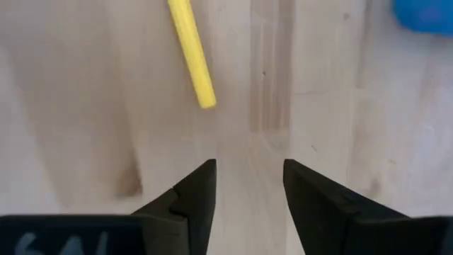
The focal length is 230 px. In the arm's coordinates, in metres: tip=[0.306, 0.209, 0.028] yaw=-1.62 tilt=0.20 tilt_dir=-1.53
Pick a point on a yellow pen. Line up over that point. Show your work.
Yellow pen: at (190, 52)
Spot straight below the gripper: (237, 144)
Gap right in the picture ≈ -0.024 m
Gap up in the picture ≈ 0.052 m
Picture right, in the arm's axes = (cos(yaw), sin(yaw)) = (cos(-1.62), sin(-1.62)) = (-0.049, -0.999)
Picture up, in the arm's axes = (-sin(yaw), cos(yaw)) = (0.999, -0.049)
Move = gap right × picture right + gap up × picture up = -0.024 × (-0.049, -0.999) + 0.052 × (0.999, -0.049) = (0.053, 0.021) m
Goal = tip + move = (0.306, 0.209) + (0.053, 0.021) = (0.359, 0.230) m
Distance to move = √(0.053² + 0.021²) = 0.057 m
Lined up before moving (within 0.02 m)? 0.057 ≥ 0.02, so no
